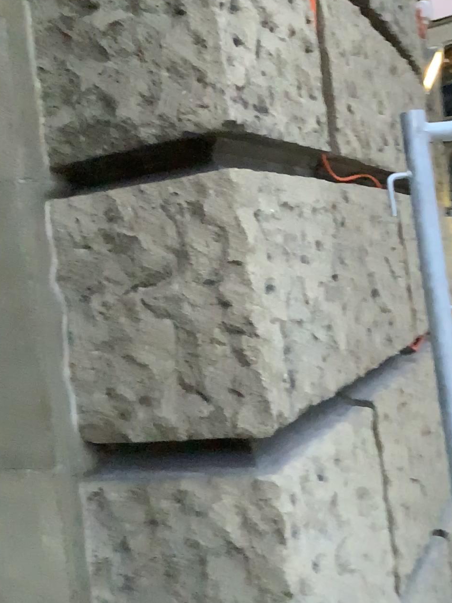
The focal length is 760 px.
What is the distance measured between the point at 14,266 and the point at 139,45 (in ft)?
1.47

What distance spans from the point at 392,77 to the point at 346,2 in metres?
0.57

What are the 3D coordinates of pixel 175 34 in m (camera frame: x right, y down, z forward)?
(-0.09, -0.44, 1.24)

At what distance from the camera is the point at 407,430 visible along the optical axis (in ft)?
6.61

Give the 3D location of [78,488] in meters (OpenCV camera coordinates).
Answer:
(-0.26, 0.33, 1.41)

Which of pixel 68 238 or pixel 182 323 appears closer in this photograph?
pixel 182 323

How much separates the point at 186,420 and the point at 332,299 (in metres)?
0.46

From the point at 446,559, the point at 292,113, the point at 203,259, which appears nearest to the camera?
the point at 203,259

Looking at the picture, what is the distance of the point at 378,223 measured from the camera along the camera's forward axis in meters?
1.99

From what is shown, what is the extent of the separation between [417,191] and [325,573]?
2.27 ft

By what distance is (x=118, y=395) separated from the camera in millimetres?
1352

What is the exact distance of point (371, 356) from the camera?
184 centimetres

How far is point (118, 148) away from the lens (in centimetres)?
133

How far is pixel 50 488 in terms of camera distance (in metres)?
1.38

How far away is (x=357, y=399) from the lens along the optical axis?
5.53ft

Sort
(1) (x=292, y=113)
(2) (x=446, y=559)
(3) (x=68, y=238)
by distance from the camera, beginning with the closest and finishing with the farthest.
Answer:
(3) (x=68, y=238)
(1) (x=292, y=113)
(2) (x=446, y=559)

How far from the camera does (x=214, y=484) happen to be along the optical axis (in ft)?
4.21

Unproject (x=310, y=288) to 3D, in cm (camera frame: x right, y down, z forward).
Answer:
(17, -3, 148)

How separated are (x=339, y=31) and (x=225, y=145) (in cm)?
71

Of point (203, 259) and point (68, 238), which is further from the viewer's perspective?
point (68, 238)

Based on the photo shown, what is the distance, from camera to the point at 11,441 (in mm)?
1406

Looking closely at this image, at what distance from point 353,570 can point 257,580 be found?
315 mm
